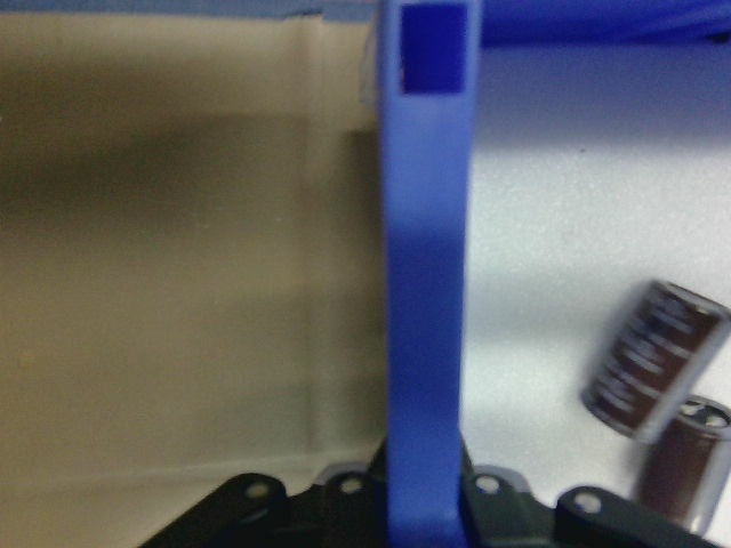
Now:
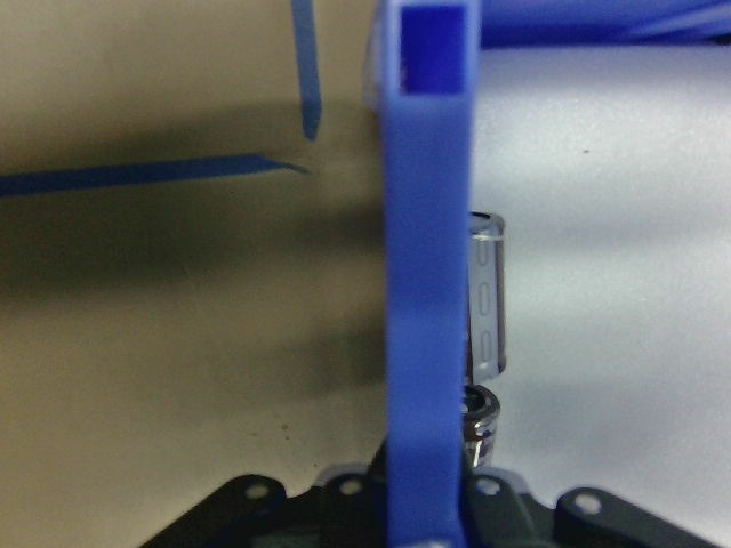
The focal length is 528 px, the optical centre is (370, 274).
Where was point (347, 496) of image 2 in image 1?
on the gripper
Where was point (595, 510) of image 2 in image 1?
on the gripper
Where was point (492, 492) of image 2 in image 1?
on the gripper
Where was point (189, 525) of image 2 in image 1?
on the gripper
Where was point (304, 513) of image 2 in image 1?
on the gripper
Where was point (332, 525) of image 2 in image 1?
on the gripper
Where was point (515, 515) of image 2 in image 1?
on the gripper
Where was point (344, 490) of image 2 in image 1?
on the gripper
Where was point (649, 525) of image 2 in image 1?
on the gripper
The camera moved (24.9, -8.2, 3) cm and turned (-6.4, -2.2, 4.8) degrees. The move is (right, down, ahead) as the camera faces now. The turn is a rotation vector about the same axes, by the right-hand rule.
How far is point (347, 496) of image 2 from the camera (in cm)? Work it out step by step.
Match in image 1: it moves with the camera, so can't triangulate
Estimated depth: about 10.9 cm
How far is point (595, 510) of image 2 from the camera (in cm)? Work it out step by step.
Match in image 1: it moves with the camera, so can't triangulate
Estimated depth: about 10.2 cm
